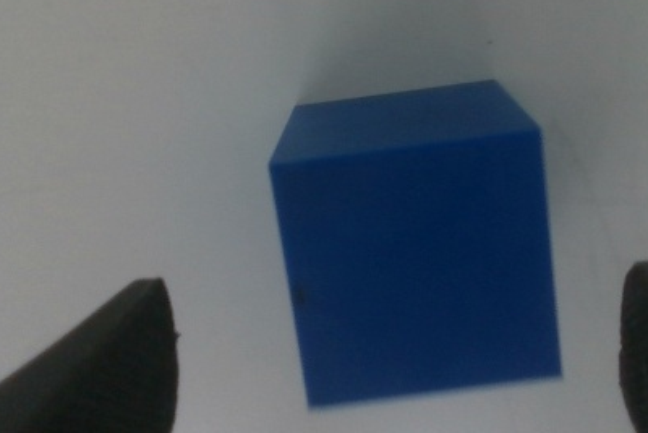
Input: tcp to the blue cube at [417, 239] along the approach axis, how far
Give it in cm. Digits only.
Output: 1.9
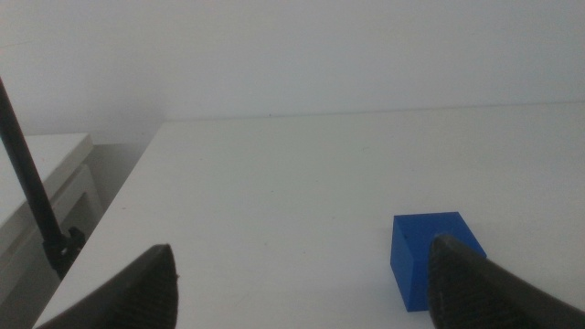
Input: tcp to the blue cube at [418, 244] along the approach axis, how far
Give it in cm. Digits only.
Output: 14.8
